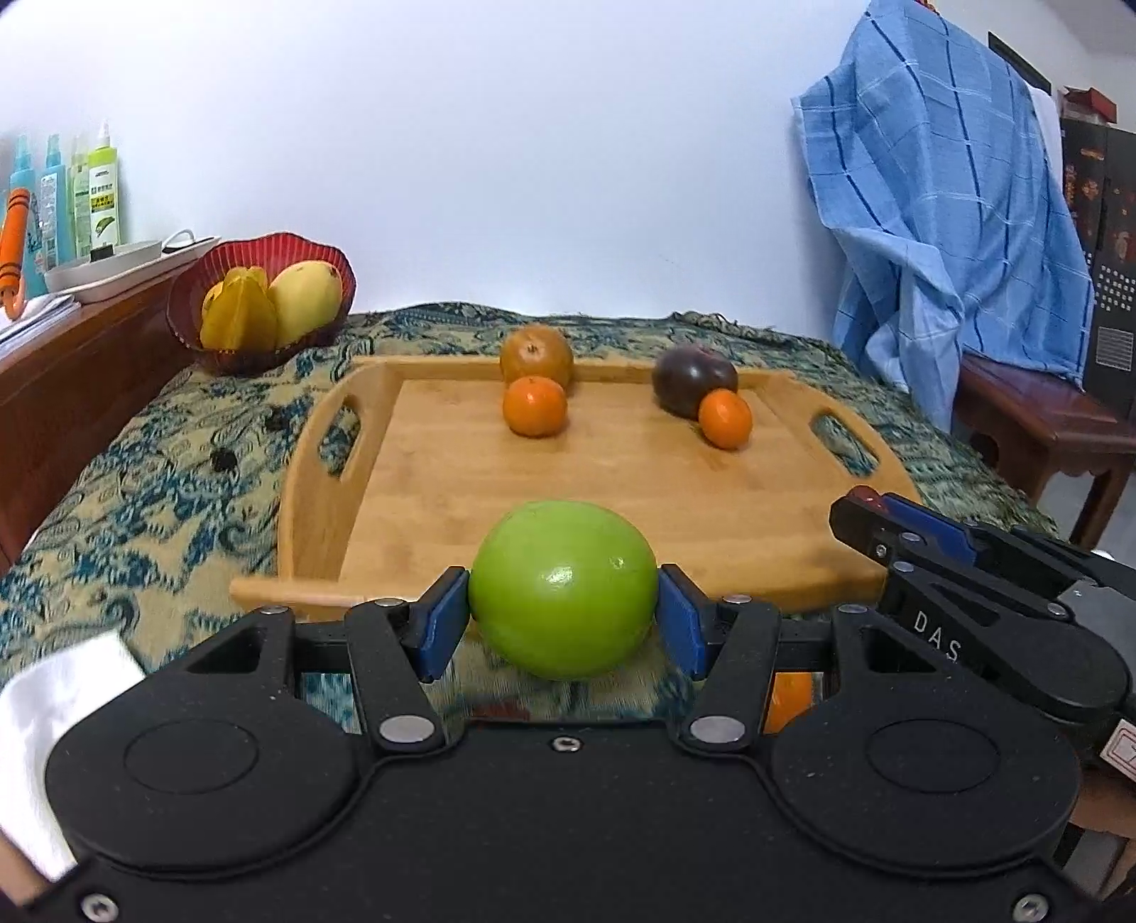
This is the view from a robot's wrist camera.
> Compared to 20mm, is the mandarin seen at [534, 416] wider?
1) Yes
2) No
1
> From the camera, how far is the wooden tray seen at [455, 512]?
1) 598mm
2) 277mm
2
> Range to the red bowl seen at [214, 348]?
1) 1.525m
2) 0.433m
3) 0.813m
2
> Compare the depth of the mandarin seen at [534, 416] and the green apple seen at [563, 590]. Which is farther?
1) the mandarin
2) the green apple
1
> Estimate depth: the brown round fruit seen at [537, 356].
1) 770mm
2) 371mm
2
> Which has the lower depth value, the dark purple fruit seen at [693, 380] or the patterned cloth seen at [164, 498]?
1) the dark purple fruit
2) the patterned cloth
2
